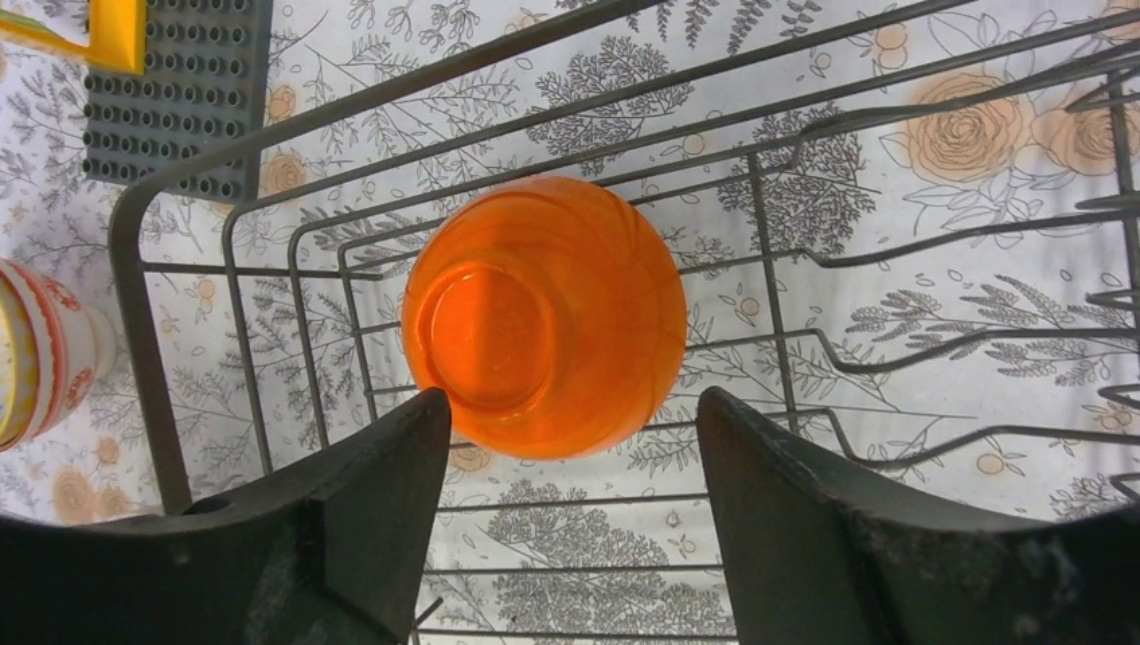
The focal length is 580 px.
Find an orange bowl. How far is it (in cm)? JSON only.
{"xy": [543, 298], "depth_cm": 18.9}
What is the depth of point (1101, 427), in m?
0.207
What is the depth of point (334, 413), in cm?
31.9
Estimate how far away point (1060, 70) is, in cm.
20.1
